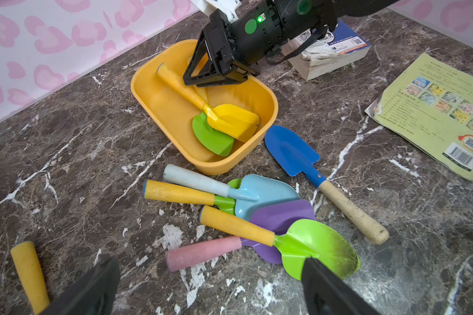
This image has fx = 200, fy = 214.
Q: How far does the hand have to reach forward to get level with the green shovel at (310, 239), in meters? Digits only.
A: 0.112
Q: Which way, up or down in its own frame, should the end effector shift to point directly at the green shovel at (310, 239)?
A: down
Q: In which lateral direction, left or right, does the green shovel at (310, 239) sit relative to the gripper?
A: right
